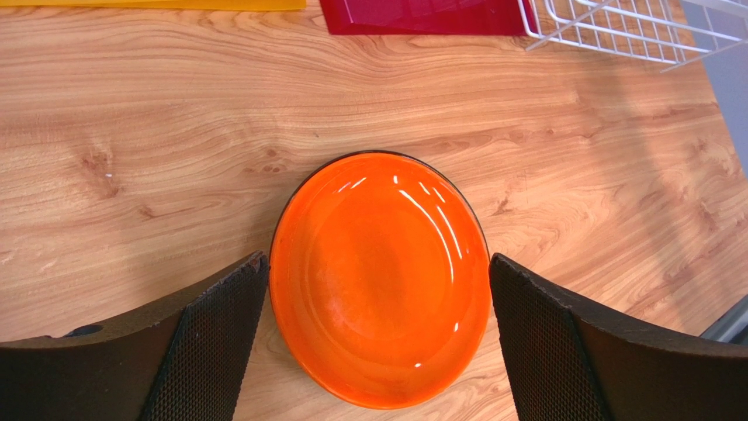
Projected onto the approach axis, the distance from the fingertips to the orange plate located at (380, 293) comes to four centimetres.
